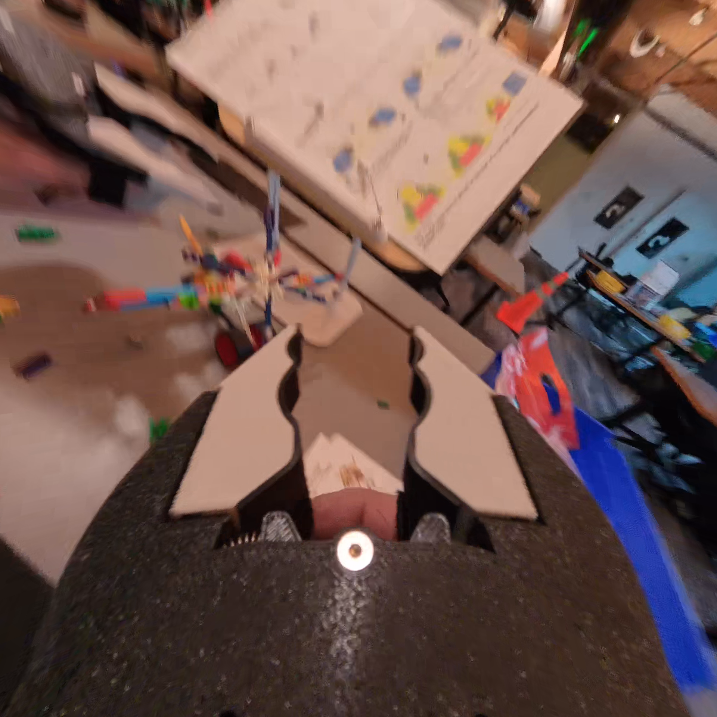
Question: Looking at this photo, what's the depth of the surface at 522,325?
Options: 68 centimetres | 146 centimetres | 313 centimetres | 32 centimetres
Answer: 313 centimetres

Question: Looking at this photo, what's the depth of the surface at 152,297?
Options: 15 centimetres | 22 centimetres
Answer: 22 centimetres

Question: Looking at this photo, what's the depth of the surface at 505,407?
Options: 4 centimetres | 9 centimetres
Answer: 9 centimetres

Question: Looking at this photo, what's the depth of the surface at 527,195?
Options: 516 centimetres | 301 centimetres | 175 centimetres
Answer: 301 centimetres

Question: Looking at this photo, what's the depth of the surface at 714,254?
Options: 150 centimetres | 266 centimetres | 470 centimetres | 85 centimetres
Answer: 470 centimetres

